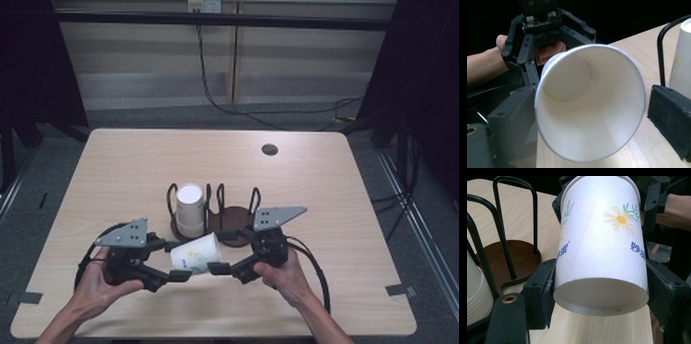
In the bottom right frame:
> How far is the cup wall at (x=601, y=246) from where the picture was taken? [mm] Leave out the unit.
67
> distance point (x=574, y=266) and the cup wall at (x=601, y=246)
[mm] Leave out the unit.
15
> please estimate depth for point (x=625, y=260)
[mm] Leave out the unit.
65
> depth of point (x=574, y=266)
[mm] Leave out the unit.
66
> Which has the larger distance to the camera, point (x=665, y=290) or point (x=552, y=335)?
point (x=552, y=335)
